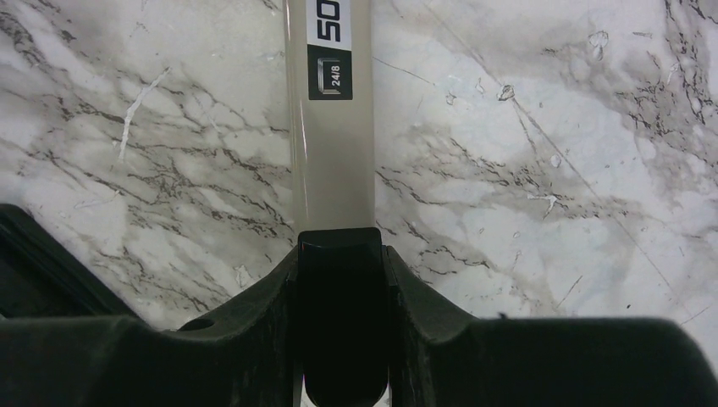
The distance from the camera to point column 454, row 202 is 172 millimetres.
The depth of point column 432, row 151 is 164 millimetres.
Of the pair point column 655, row 34 and point column 359, row 27, the one farther out is point column 655, row 34.
Relative to the camera, point column 255, row 129 sits at a depth of 153 millimetres.
Seen from the camera, point column 255, row 199 lies at a depth of 162 millimetres.
Going straight from point column 432, row 151 to point column 455, row 83 covers 30 millimetres.
Point column 655, row 34 lies at a distance from point column 255, row 129 of about 180 millimetres.
